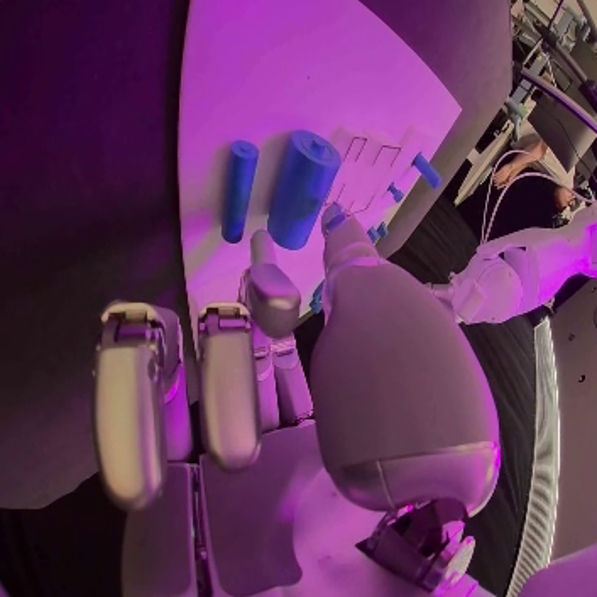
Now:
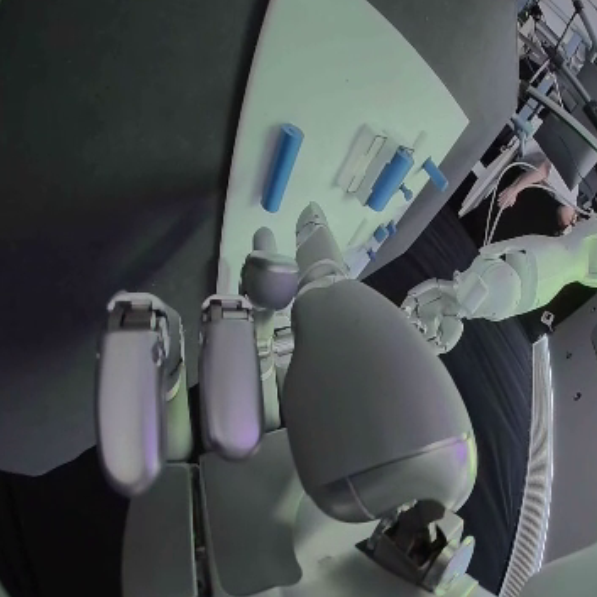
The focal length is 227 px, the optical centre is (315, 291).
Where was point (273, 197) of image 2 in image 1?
[233, 226]
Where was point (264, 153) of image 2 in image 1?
[217, 177]
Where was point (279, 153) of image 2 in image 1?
[232, 177]
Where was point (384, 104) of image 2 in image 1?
[362, 99]
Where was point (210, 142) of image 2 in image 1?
[150, 178]
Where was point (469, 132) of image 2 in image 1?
[462, 122]
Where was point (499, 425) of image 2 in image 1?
[505, 414]
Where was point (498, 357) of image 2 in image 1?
[500, 346]
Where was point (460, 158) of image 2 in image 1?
[454, 150]
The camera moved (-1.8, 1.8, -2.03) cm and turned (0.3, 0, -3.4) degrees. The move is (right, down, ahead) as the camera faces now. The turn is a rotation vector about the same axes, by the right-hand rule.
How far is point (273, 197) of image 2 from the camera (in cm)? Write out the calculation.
Same point in image 1: (233, 226)
Lens distortion: too large to triangulate
Depth ≈ 14.3 cm
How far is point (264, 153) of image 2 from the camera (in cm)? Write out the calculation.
Same point in image 1: (217, 177)
Lens distortion: too large to triangulate
Depth ≈ 13.0 cm
